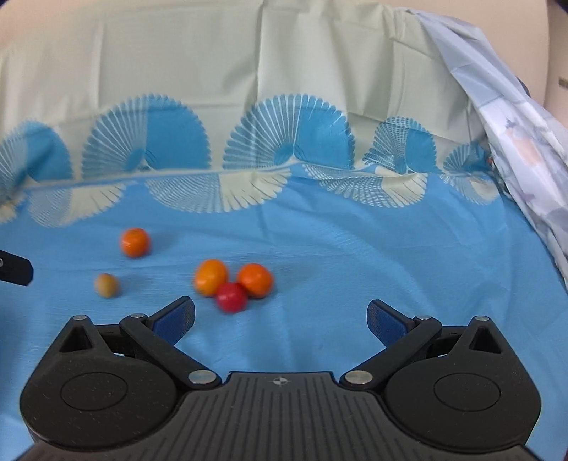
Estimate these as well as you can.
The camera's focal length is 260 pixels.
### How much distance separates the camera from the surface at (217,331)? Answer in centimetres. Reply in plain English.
The distance from the camera to the surface at (217,331) is 22.5 centimetres.

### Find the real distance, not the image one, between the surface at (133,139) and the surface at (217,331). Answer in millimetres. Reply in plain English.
A straight line from the surface at (133,139) to the surface at (217,331) would be 397 millimetres long.

